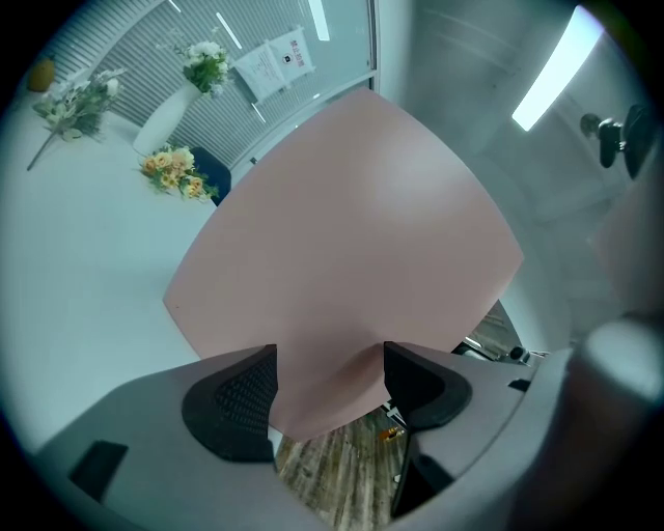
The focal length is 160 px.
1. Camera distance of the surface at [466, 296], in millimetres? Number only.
94
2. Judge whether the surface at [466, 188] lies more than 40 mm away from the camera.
yes
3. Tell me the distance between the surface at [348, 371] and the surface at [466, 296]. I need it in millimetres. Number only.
103
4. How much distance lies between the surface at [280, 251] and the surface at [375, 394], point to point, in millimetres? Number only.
122
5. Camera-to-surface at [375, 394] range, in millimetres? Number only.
95
